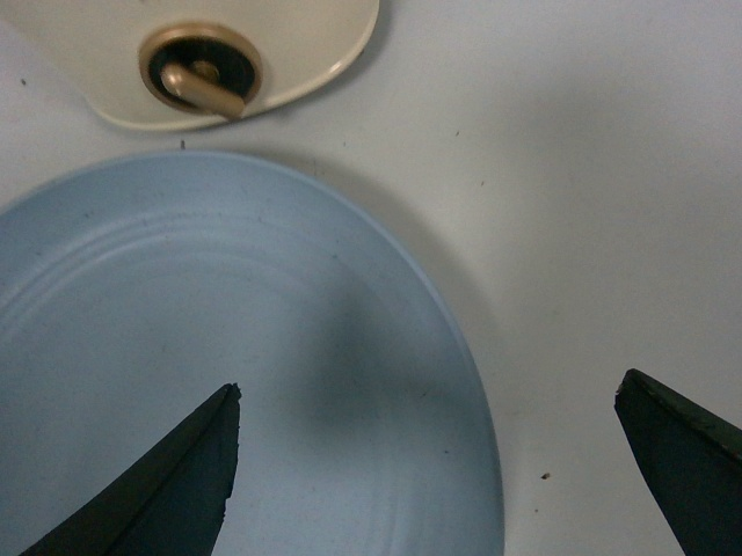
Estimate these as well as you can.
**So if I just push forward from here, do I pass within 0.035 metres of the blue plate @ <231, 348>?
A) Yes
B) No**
B

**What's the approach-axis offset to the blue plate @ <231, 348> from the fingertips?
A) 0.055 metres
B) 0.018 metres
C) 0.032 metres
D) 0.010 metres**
A

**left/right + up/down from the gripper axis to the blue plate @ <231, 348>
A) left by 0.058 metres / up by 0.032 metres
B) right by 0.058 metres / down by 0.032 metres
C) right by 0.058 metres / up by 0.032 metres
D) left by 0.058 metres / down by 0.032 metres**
D

